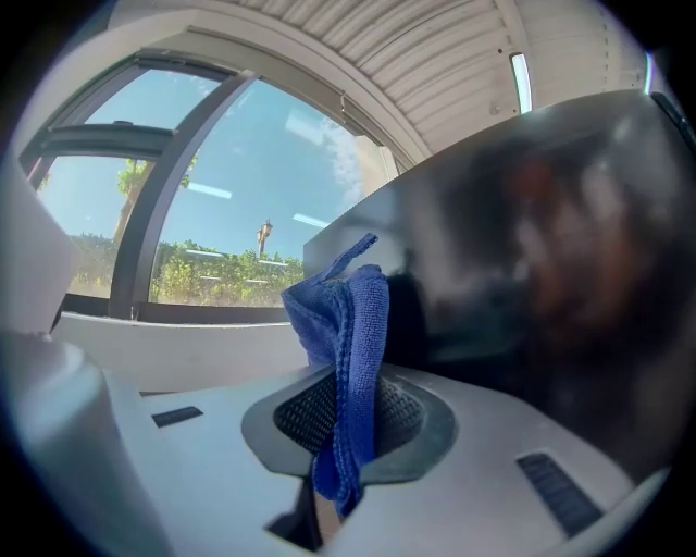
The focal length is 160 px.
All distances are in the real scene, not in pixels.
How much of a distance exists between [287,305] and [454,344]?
0.10 m

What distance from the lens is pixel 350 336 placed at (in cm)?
8.5

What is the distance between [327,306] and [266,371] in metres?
0.22

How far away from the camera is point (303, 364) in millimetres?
275

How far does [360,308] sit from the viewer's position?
0.273 ft

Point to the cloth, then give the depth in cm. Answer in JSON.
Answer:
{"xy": [348, 327], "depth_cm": 8.6}

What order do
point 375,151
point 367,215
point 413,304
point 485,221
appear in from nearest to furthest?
point 485,221
point 413,304
point 367,215
point 375,151

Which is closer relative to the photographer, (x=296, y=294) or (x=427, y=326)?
(x=427, y=326)

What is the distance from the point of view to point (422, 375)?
76 millimetres

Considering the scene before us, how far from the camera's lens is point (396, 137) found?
5.842 feet

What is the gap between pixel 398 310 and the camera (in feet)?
0.30

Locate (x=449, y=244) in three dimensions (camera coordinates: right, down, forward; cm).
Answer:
(4.8, -1.8, 7.4)

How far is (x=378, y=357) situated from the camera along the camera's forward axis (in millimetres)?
79

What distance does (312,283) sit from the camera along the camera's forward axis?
104 millimetres

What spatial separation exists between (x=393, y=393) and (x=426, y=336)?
1.30 inches

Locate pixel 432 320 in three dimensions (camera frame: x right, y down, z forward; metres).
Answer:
(0.040, 0.020, 0.078)

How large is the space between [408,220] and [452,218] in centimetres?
2.6

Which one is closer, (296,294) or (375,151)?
(296,294)
